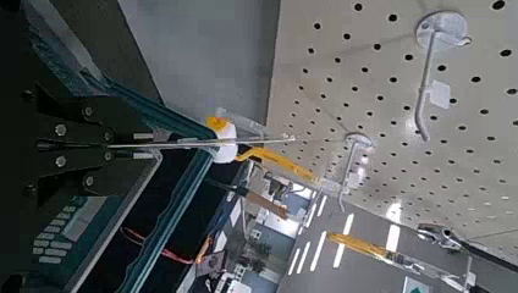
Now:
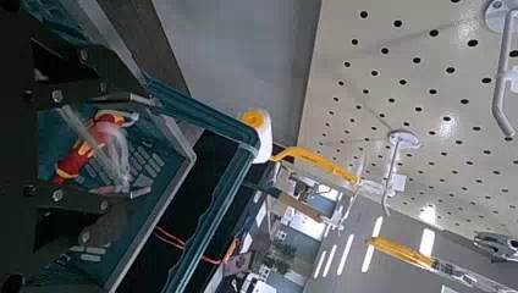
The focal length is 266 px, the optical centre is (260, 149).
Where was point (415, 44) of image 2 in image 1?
[363, 56]
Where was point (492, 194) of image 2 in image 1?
[435, 190]
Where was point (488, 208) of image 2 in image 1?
[432, 202]
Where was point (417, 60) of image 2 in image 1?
[365, 70]
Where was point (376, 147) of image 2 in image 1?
[336, 147]
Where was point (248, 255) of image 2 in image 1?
[221, 254]
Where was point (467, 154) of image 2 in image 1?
[412, 154]
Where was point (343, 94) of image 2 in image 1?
[303, 98]
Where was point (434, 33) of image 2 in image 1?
[377, 47]
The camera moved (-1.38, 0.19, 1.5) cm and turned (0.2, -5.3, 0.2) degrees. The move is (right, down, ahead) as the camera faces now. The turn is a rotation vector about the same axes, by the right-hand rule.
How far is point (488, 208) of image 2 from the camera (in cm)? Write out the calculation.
In image 1: (432, 202)
Lens distortion: small
With the camera's turn undone = (432, 202) rotated by (-0.2, 5.3, -0.2) degrees = (470, 206)
Shift in x = 470 - 488 = -18 px
Pixels from centre = 470 - 260 = 210 px
Depth = (focal length × move right - pixels from centre × move ahead) / shift = (266 × (-1.38) - 210 × 1.5) / (-18) = (-367.08 - 315) / (-18) = -682.08 / (-18) = 37.9 cm
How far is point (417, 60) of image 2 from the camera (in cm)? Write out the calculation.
In image 1: (365, 70)
Lens distortion: small
With the camera's turn undone = (365, 70) rotated by (-0.2, 5.3, -0.2) degrees = (394, 67)
Shift in x = 394 - 417 = -23 px
Pixels from centre = 394 - 260 = 134 px
Depth = (focal length × move right - pixels from centre × move ahead) / shift = (266 × (-1.38) - 134 × 1.5) / (-23) = (-367.08 - 201) / (-23) = -568.08 / (-23) = 24.7 cm
